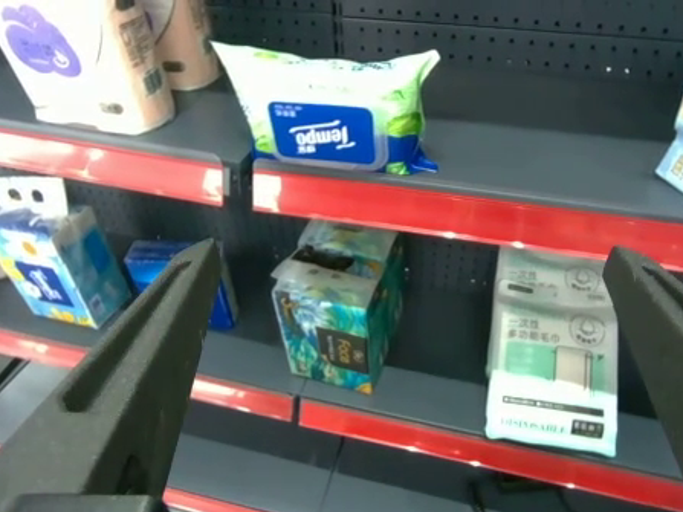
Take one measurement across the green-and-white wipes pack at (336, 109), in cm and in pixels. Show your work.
Physical size ≈ 16.0 cm
Endpoints: (241, 106), (421, 112)
Size in pixels = √((421 - 241)² + (112 - 106)²) = 180 px
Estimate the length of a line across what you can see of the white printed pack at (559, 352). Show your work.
Physical size ≈ 17.1 cm
Endpoints: (489, 350), (616, 354)
Size in pixels = √((616 - 489)² + (354 - 350)²) = 127 px
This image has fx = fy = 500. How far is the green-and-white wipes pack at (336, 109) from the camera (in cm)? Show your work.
Distance from the camera = focal length · physical size / size in pixels = 500 · 16.0 / 180 = 44.4 cm
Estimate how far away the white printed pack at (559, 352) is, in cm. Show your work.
Distance from the camera = focal length · physical size / size in pixels = 500 · 17.1 / 127 = 67.3 cm
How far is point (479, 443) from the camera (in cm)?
67.9
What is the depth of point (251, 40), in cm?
69.3
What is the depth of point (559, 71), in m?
0.623
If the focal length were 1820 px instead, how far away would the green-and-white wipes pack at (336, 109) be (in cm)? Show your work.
Distance from the camera = focal length · physical size / size in pixels = 1820 · 16.0 / 180 = 161.8 cm
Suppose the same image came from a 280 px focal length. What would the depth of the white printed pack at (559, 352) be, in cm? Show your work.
Distance from the camera = focal length · physical size / size in pixels = 280 · 17.1 / 127 = 37.7 cm
